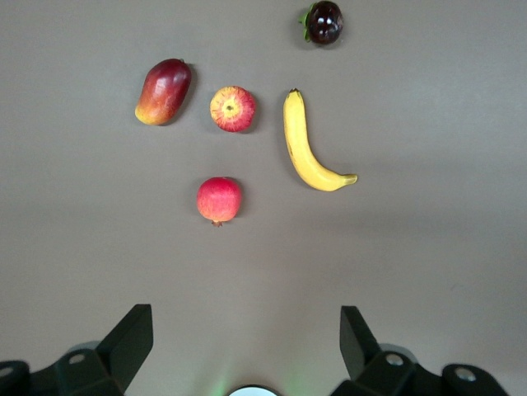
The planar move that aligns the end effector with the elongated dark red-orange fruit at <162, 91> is 156 millimetres to the left and 206 millimetres up.
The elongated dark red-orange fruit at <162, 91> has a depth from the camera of 508 millimetres.
